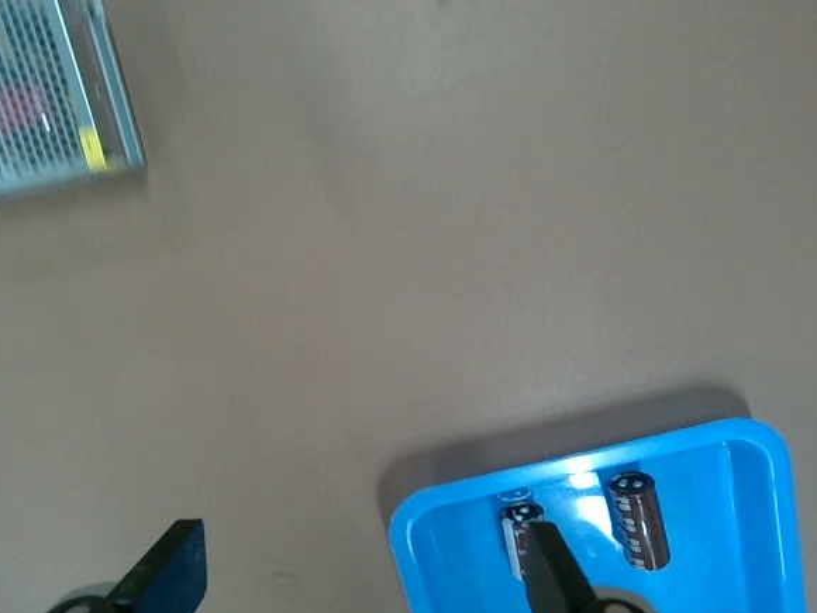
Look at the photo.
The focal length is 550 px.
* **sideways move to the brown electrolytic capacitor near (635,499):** Right 16.5 centimetres.
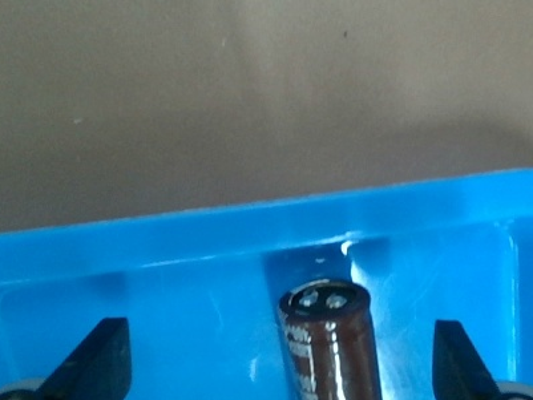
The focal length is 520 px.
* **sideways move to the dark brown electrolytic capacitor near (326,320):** Right 1.4 centimetres.
